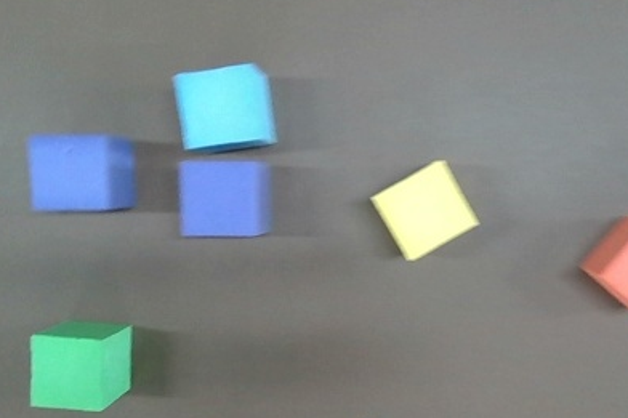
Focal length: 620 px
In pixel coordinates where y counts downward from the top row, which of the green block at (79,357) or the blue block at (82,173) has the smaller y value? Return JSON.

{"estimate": "the blue block"}

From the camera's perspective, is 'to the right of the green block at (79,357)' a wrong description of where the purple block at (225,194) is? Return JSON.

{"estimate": "no"}

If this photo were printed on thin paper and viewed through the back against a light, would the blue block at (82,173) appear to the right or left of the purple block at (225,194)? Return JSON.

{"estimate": "right"}

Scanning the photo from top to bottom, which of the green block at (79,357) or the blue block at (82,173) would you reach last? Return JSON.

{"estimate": "the green block"}

